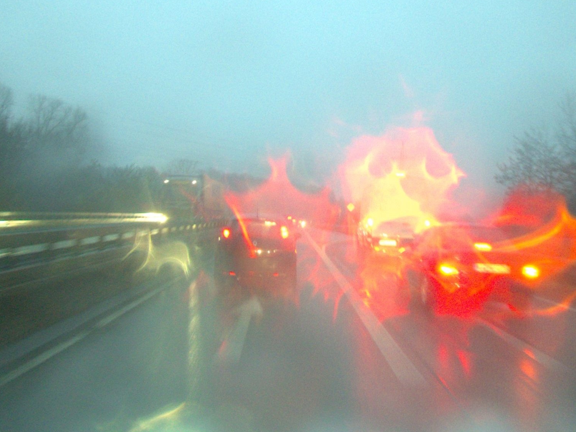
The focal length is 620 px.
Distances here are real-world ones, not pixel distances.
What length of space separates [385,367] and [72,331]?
12.6 ft

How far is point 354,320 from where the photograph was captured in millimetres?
8627

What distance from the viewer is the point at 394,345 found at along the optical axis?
7151 millimetres

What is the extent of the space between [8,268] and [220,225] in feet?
12.3

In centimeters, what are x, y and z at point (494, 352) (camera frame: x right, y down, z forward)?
(290, 183, 869)

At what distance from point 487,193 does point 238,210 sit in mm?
4414

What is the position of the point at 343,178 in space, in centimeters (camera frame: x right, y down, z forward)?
(532, -345, 5951)

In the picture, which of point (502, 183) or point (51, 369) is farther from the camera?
point (502, 183)

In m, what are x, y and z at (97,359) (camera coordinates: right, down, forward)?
(-1.93, 1.38, 6.27)

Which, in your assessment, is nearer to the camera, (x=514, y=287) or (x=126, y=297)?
(x=514, y=287)

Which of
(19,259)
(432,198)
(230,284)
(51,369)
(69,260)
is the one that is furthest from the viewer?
(432,198)

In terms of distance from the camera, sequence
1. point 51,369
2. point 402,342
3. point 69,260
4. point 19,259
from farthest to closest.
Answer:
point 69,260 > point 19,259 > point 402,342 > point 51,369

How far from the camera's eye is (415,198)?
1896 centimetres

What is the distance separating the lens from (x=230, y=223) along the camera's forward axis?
36.7 ft

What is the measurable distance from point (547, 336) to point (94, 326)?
6065 millimetres

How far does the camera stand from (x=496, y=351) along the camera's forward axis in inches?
343

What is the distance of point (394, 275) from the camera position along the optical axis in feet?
62.0

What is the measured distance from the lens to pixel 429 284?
29.5ft

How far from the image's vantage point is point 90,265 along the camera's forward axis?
1048cm

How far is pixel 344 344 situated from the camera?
274 inches

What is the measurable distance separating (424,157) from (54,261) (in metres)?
12.2

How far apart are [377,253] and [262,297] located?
8.57 meters

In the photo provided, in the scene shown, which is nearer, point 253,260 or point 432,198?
point 253,260
